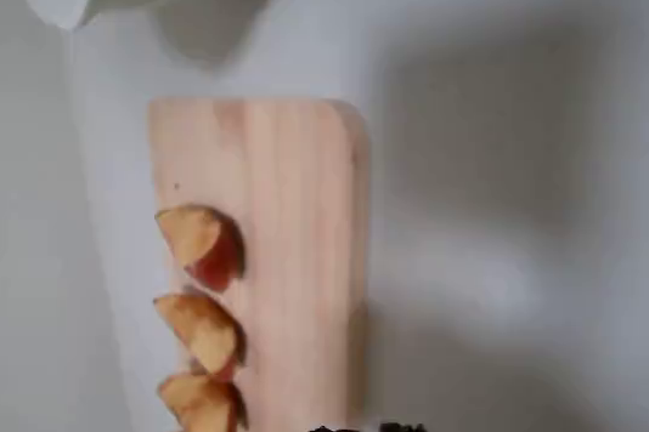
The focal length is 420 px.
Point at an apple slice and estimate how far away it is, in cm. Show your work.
Position in the image: (203, 403)
Edges: (184, 428), (234, 392)
Size in pixels = sqrt((234 - 184)^2 + (428 - 392)^2) = 62 px
Actual size: about 2.3 cm
Depth = focal length * actual size / size in pixels = 420 * 2.3 / 62 = 15.6 cm
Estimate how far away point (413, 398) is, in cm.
11.2
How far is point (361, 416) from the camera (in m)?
0.125
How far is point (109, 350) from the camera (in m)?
0.348
